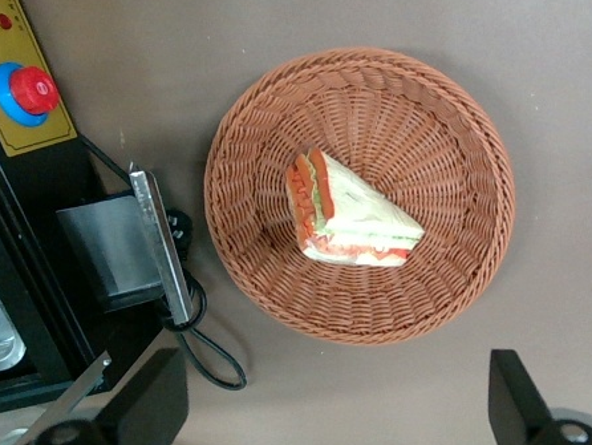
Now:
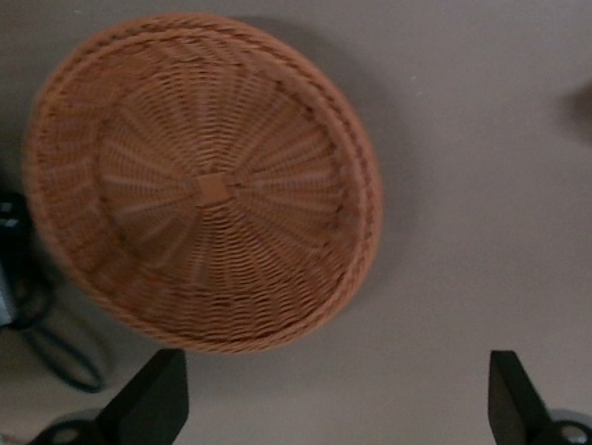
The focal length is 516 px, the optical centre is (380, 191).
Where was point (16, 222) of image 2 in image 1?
[182, 234]
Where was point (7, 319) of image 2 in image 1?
[186, 317]
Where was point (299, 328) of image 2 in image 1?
[437, 318]
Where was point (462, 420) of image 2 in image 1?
[573, 405]
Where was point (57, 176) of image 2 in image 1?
[228, 190]
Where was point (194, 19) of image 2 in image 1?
[360, 52]
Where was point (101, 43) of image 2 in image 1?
[279, 75]
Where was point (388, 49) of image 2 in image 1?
[510, 71]
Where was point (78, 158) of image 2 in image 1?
[243, 175]
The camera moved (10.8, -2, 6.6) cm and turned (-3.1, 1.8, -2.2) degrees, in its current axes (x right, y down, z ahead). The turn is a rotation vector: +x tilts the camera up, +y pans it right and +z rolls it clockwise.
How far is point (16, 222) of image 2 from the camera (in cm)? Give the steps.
Match in image 1: (182, 234)
Lens distortion: small
Corrected for the turn = (182, 234) rotated by (3.1, -1.8, 2.2) degrees = (163, 198)
Parallax in x = 163 − 16 = 147 px
Pixels from centre = 163 − 380 = -217 px
Depth = (focal length × move right − pixels from centre × move ahead) ÷ parallax = (516 × 10.8 − (-217) × 6.6) ÷ 147 = (5572.8 − (-1432.2)) ÷ 147 = 7005 ÷ 147 = 47.7 cm
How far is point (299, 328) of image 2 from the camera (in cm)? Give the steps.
Match in image 1: (437, 318)
Lens distortion: small
Corrected for the turn = (437, 318) rotated by (3.1, -1.8, 2.2) degrees = (416, 290)
Parallax in x = 416 − 299 = 117 px
Pixels from centre = 416 − 380 = 36 px
Depth = (focal length × move right − pixels from centre × move ahead) ÷ parallax = (516 × 10.8 − 36 × 6.6) ÷ 117 = (5572.8 − 237.6) ÷ 117 = 5335.2 ÷ 117 = 45.6 cm
